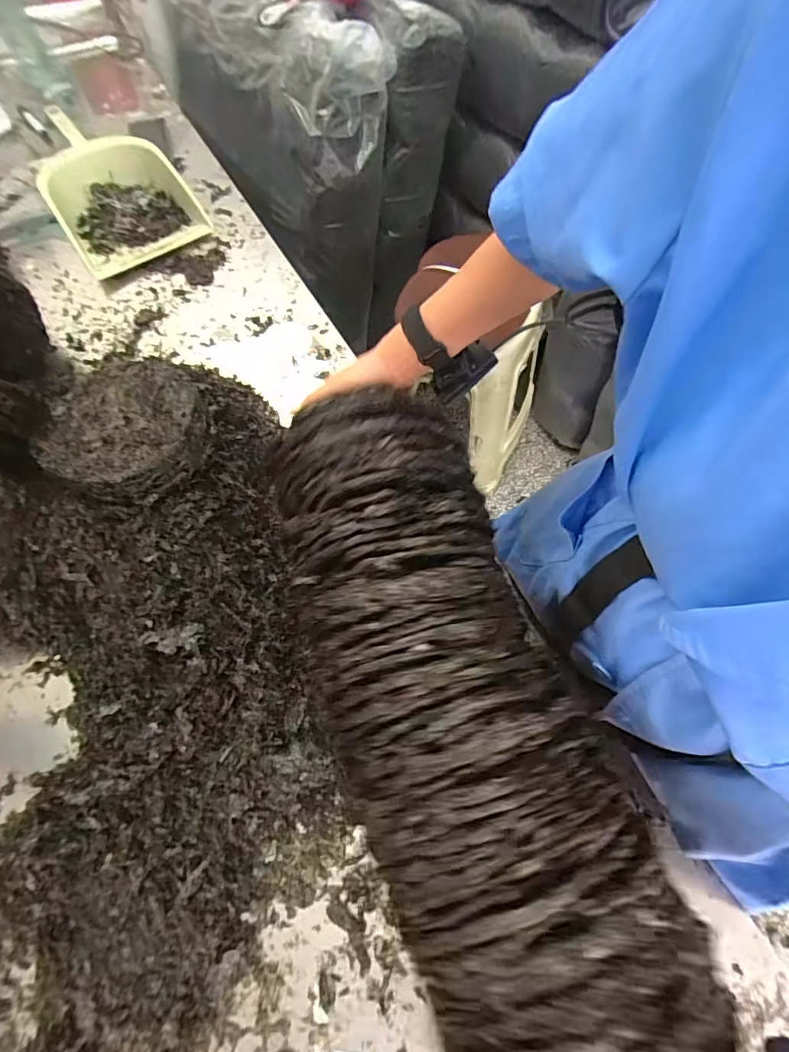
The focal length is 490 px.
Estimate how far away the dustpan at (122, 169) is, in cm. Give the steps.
Opposite edges: (50, 105), (149, 262)
Real size ≈ 32.6 cm
Size in pixels = √((149 − 50)² + (262 − 105)²) = 186 px
Distance = focal length × real size / size in pixels = 490 × 32.6 / 186 = 85.9 cm
